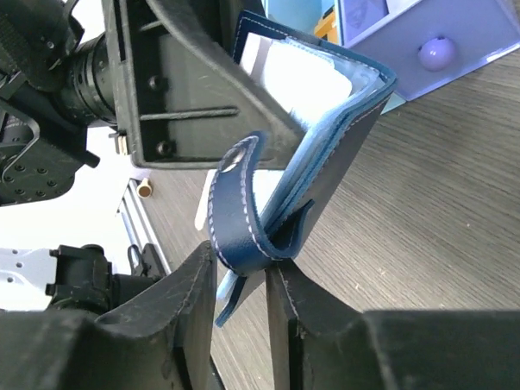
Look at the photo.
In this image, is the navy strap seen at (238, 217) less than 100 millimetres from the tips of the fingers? yes
